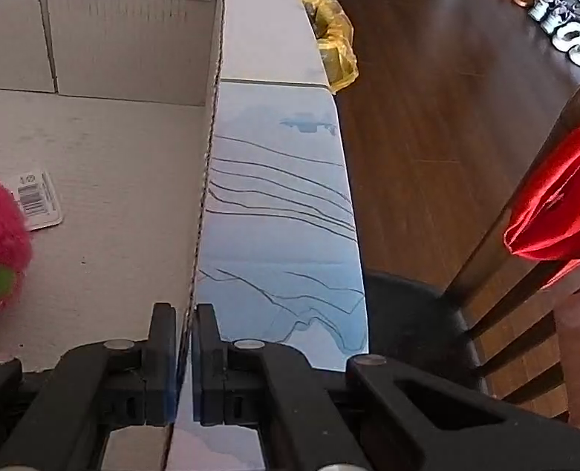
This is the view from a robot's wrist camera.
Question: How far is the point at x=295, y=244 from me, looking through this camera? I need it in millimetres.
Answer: Approximately 297 millimetres.

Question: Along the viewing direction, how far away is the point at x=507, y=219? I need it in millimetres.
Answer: Approximately 566 millimetres.

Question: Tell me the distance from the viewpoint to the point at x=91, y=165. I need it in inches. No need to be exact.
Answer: Approximately 12 inches.

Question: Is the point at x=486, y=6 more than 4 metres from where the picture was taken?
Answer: No.

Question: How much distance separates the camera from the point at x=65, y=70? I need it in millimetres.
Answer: Approximately 307 millimetres.

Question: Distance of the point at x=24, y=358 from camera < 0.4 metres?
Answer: Yes.

